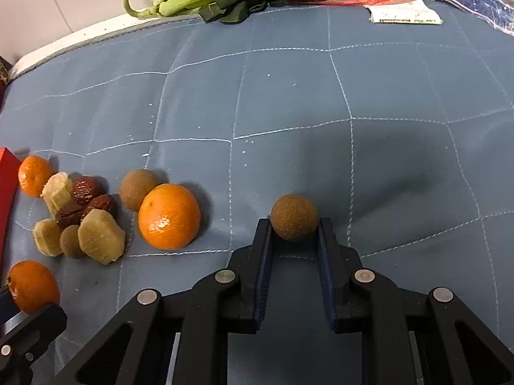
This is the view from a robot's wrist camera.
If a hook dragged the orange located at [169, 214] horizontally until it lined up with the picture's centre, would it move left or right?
right

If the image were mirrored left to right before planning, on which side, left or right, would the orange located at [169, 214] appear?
right

